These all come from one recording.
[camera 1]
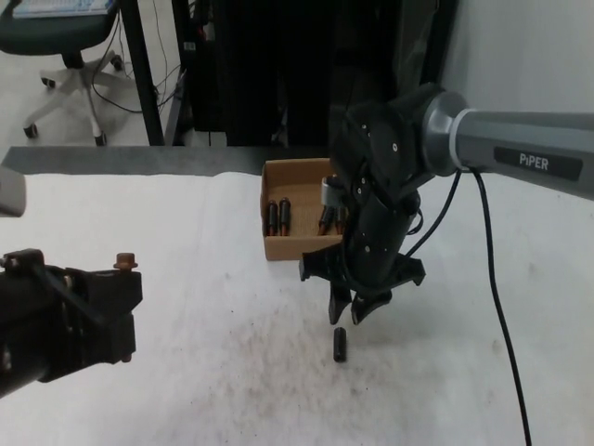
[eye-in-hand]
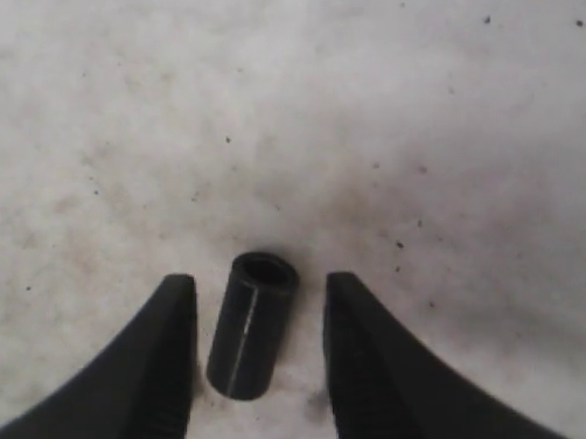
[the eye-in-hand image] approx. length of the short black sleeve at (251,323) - 3.9 cm
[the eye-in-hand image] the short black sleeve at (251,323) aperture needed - 1.8 cm
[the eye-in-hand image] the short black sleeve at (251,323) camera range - 14.5 cm
